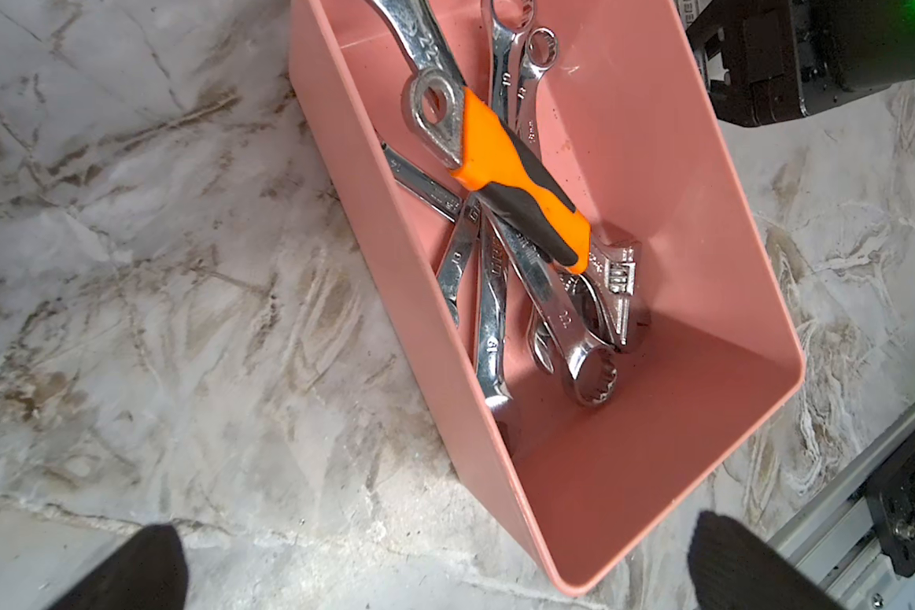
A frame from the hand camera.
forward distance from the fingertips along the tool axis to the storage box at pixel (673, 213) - 18.1 cm
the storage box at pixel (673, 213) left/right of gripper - right
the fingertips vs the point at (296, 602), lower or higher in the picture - higher
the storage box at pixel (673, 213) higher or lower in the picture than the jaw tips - higher
